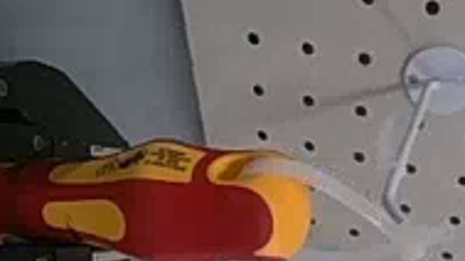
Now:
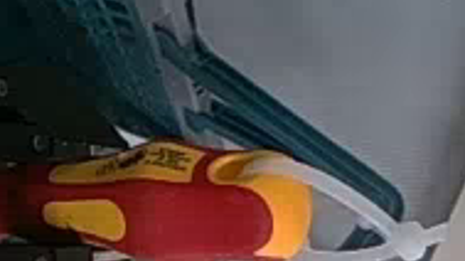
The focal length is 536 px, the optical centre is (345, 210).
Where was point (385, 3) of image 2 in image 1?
[114, 99]
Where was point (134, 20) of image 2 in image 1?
out of view
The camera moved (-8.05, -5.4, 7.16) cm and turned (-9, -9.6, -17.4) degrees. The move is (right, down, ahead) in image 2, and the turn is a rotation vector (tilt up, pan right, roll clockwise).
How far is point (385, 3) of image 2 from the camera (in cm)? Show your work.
In image 1: (114, 99)
Lens distortion: small
Corrected for the turn = (114, 99) rotated by (9, 9.6, 17.4) degrees = (259, -35)
Disparity in x = 259 - 385 = -126 px
Pixels from centre = 259 - 345 = -86 px
Depth = (focal length * move right - pixels from centre * move ahead) / disparity = (536 * (-8.05) - (-86) * 7.16) / (-126) = (-4314.8 - (-615.76)) / (-126) = -3699.04 / (-126) = 29.4 cm
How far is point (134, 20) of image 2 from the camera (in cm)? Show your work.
In image 1: out of view, so can't triangulate
Depth by eye ≈ 21.9 cm
